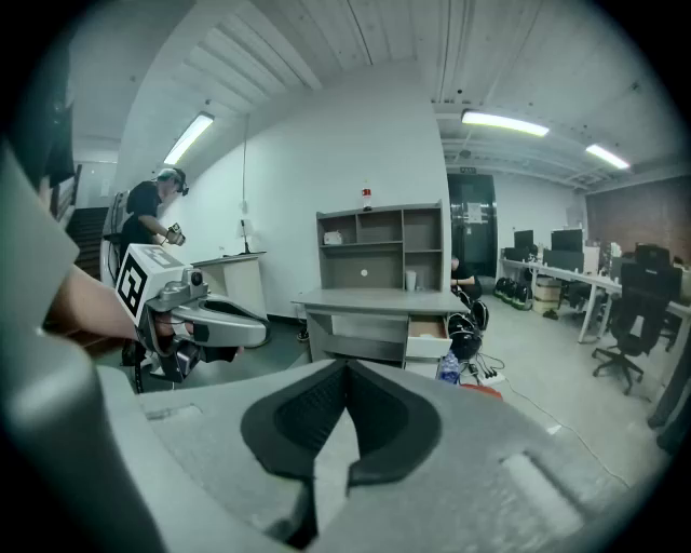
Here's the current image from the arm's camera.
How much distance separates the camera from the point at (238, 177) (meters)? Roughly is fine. 1.5 meters
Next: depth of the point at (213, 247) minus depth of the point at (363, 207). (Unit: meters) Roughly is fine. 0.7 meters
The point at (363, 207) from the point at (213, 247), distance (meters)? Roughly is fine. 2.1 meters
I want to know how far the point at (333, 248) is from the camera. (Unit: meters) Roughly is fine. 1.3 meters
